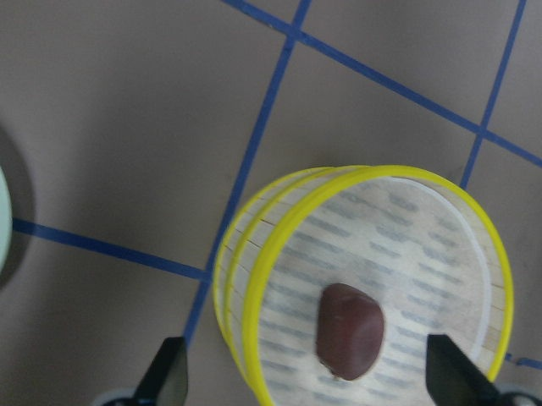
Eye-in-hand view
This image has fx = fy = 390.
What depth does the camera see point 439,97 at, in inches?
Estimated at 16.6 in.
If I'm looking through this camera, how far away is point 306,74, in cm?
About 37.3 cm.
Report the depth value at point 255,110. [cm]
Maybe 36.1 cm.
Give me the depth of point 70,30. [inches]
Its depth is about 12.2 in.
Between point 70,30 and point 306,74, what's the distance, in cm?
Straight line: 20.2 cm.
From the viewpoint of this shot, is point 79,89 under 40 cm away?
Yes
